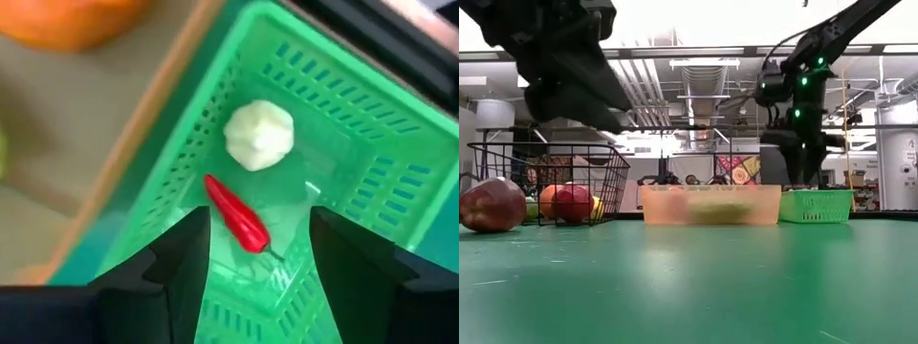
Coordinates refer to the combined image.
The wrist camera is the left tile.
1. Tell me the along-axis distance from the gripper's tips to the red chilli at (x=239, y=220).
Roughly 5.4 cm ahead of the tips.
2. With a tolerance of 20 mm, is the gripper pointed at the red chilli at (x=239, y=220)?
No.
